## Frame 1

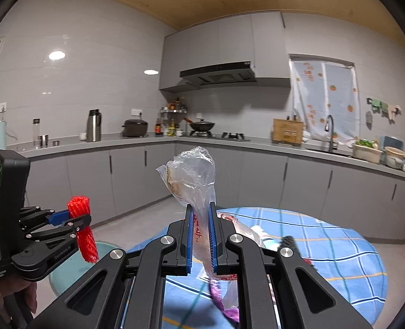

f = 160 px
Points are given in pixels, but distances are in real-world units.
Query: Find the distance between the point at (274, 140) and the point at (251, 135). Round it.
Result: About 0.3 m, straight-line.
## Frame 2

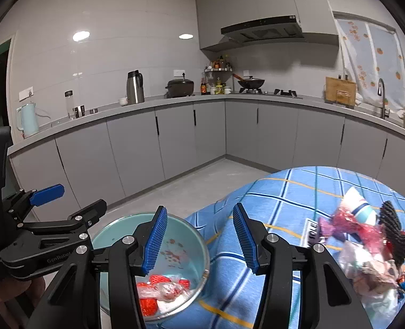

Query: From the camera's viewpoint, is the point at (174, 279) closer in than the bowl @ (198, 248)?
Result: no
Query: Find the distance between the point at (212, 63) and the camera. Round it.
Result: It's roughly 2.0 m from the lens.
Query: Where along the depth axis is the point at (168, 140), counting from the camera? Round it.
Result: The camera is 1.4 m from the point at (168, 140).
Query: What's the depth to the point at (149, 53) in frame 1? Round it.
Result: 1.9 m from the camera.
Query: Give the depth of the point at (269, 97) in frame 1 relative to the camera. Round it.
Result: That's 1.8 m.
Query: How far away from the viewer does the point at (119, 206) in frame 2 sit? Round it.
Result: Roughly 1.2 m from the viewpoint.
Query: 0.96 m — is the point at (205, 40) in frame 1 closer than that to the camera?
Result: no
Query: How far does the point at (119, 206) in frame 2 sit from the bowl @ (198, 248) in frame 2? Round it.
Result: Best guess: 1.2 m.
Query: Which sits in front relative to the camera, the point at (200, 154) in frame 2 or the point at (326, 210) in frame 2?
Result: The point at (326, 210) in frame 2 is closer.
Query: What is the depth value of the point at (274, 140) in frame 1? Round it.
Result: Maybe 1.8 m.
